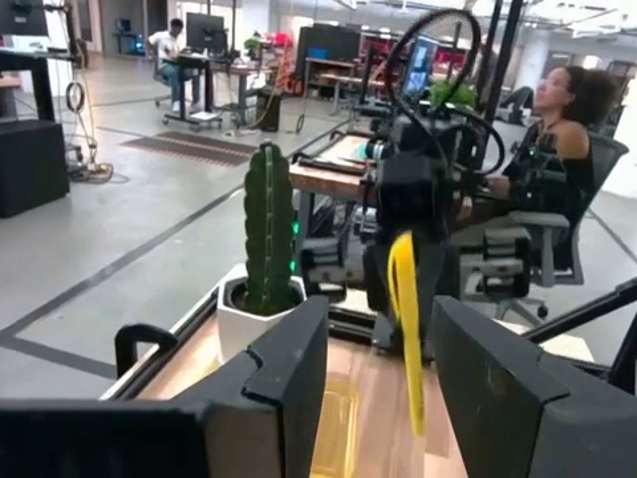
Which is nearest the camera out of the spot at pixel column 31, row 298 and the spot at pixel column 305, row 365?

spot at pixel column 305, row 365

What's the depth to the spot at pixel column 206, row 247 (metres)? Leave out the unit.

2.95

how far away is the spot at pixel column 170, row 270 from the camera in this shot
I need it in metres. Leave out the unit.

2.65

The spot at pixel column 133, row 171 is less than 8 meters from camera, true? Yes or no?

yes

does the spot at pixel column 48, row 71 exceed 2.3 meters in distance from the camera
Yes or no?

yes

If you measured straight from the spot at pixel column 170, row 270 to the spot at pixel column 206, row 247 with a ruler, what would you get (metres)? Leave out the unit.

0.35

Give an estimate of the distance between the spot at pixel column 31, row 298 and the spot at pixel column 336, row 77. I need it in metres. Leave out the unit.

4.40

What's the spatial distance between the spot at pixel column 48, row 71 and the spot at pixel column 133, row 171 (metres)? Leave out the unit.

1.04

